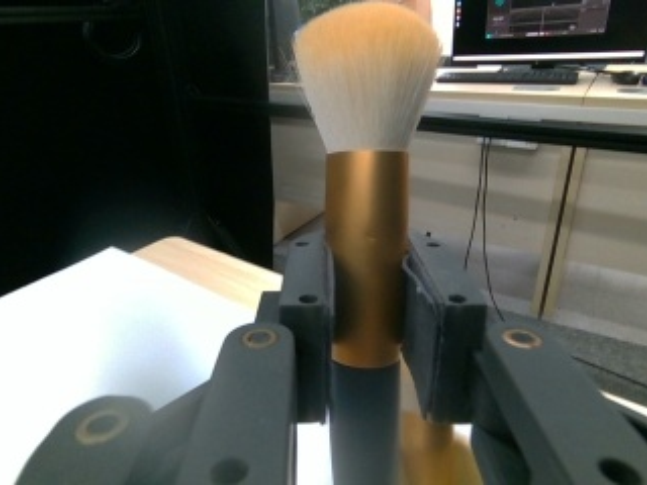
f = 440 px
viewer distance to the spot at pixel 152,380 (cm): 41
the spot at pixel 134,188–the spot at pixel 429,156 distance (cm): 103
line length the spot at pixel 35,380 to the spot at pixel 209,106 (cm): 114
the spot at pixel 174,79 camera distance (cm): 143
nearest pick (the spot at pixel 35,380, the spot at pixel 134,188): spot at pixel 35,380
point-to-point distance the spot at pixel 79,249–the spot at pixel 152,380 (cm): 123
